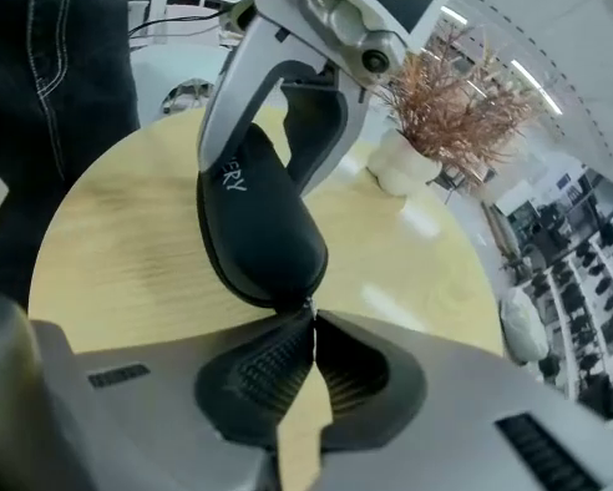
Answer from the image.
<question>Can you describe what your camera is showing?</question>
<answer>Two grippers hold a dark case above a round, light wooden table, with a white vase of reddish-brown dried branches, a person in dark jeans and an office-like room around it.</answer>
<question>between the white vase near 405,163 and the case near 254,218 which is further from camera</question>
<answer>the white vase</answer>
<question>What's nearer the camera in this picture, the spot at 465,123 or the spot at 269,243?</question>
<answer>the spot at 269,243</answer>
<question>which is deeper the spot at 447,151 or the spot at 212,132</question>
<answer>the spot at 447,151</answer>
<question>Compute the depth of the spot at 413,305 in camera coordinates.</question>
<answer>roughly 18.2 cm</answer>
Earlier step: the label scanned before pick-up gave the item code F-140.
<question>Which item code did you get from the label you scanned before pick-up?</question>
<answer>F-140</answer>
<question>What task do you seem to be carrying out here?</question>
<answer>Opening or closing a zipped case</answer>
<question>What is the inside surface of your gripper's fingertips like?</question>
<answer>The black fingertips have a ridged, textured inner surface.</answer>
